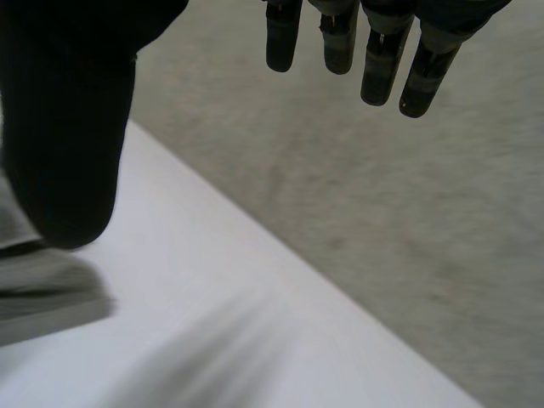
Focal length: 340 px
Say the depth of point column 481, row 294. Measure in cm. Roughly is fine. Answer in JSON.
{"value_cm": 58}

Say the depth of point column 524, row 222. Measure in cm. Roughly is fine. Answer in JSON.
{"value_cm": 54}

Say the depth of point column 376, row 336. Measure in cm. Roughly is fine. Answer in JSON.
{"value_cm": 60}

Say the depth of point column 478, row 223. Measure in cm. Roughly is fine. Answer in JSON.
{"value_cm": 57}

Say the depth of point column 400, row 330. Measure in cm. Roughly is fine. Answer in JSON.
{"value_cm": 64}

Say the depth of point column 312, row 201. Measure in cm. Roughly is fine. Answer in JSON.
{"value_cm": 68}

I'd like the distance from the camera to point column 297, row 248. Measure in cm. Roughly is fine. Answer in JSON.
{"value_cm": 70}

